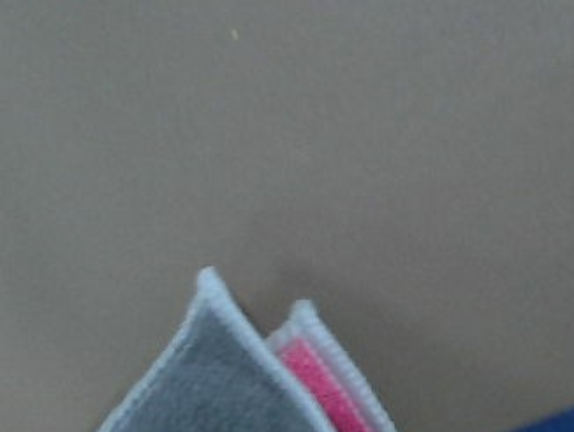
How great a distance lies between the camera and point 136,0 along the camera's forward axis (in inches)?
8.52

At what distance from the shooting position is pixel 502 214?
0.195 m

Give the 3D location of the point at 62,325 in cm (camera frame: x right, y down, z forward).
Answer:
(-6.5, 3.2, 23.8)

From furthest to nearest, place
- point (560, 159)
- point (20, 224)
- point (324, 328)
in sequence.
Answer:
point (20, 224) → point (324, 328) → point (560, 159)

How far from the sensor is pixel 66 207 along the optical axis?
232 mm

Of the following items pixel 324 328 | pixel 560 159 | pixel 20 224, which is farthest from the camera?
pixel 20 224

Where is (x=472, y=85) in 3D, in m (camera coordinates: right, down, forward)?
(0.044, -0.031, 0.193)

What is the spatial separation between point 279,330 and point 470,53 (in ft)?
0.281

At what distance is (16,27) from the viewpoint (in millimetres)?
228

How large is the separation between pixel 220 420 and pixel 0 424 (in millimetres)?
79

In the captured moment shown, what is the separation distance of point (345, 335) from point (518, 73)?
79 mm

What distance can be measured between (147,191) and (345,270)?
0.192ft

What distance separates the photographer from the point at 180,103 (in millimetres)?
217

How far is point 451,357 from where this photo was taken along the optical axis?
0.671 ft

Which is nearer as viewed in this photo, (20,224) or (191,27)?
(191,27)

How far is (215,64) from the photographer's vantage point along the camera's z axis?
0.212 m

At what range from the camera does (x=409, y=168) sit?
20.0 cm

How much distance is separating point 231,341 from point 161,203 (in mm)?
42

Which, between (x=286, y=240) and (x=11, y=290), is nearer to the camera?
(x=286, y=240)

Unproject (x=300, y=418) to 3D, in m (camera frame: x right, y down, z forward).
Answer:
(0.003, 0.050, 0.199)

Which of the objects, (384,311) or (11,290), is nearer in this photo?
(384,311)

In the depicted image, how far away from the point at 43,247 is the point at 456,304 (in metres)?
0.118

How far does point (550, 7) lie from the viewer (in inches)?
7.30
